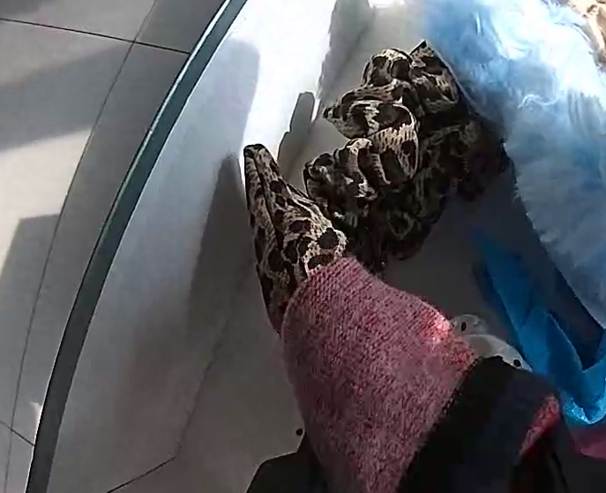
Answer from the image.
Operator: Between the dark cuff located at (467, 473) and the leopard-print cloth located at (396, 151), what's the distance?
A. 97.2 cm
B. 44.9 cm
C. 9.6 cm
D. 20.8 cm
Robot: C
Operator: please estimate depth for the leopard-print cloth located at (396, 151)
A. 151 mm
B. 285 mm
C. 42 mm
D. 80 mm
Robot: A
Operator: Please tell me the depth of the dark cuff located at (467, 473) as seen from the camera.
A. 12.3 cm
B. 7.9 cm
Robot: B
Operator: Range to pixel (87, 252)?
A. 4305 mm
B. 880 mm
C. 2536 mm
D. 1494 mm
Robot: B
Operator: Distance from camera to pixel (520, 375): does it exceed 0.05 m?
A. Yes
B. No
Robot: A
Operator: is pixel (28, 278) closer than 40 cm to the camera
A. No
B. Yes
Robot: A
